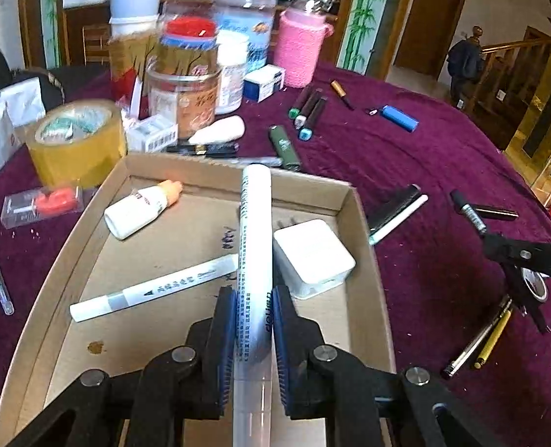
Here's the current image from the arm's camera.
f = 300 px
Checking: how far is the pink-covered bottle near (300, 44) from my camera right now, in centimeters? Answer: Close to 44.7 cm.
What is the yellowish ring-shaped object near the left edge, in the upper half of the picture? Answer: A roll of tape
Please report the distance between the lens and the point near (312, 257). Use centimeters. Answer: 21.4 cm from the camera.
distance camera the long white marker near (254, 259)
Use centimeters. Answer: About 12.9 cm.
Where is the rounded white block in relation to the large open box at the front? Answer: The rounded white block is inside the open box, in its back right part.
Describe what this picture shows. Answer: A black gripper holds a long white and blue object over an open cardboard-coloured box with a few items in it, on a dark purple tablecloth scattered with pens, jars and other small things.
